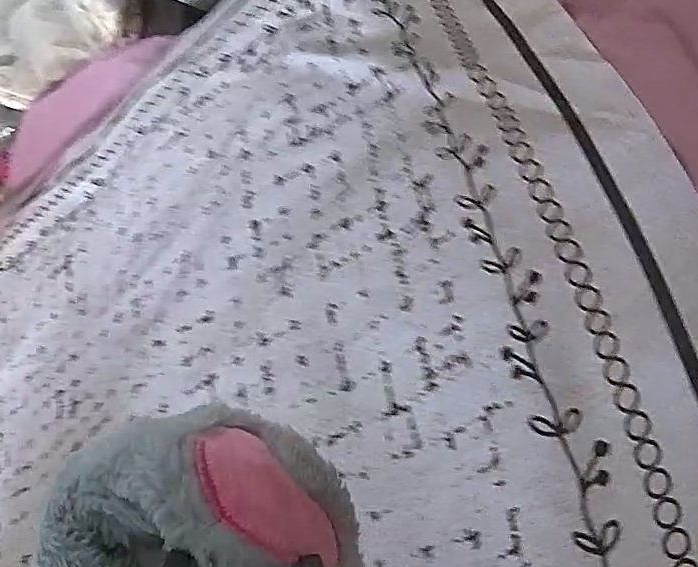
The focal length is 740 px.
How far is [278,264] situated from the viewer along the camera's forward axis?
0.397 metres

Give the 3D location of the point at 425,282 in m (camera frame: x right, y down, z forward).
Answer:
(0.034, -0.001, 0.331)

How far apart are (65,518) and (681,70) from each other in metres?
0.284

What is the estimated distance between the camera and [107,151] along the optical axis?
62.7cm

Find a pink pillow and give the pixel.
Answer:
(86, 109)

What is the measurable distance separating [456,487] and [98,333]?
0.322 meters

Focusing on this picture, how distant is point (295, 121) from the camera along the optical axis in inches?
17.79

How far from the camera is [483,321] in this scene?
302mm

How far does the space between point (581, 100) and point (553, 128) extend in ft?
0.065

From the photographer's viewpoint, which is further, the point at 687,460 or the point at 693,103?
the point at 693,103

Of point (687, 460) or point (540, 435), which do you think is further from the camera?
point (540, 435)

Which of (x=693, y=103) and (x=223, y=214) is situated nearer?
(x=693, y=103)

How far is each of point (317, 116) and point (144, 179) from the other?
0.177m

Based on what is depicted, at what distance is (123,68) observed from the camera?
2.389 ft

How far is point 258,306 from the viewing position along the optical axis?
39.2 cm

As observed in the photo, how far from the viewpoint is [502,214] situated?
0.323m

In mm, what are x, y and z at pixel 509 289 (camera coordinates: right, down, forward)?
(66, 1, 303)

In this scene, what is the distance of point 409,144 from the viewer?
38.3 cm
